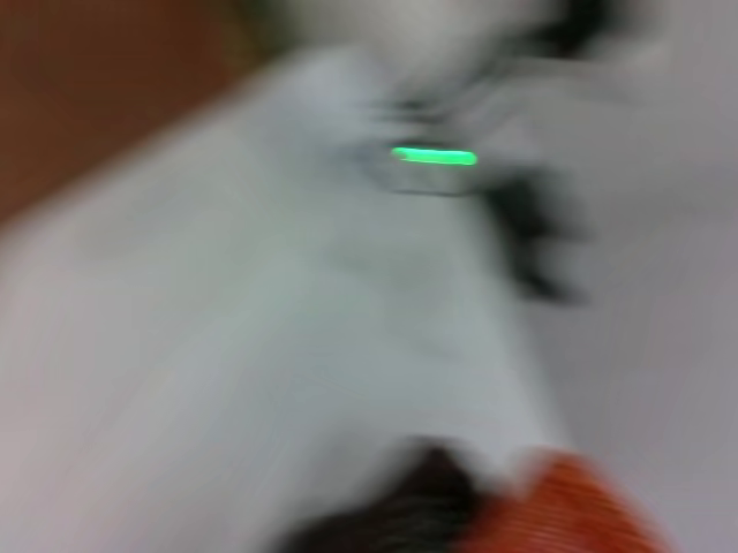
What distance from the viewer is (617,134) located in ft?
2.797

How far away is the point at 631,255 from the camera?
32.70 inches

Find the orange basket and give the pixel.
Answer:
[572, 519]
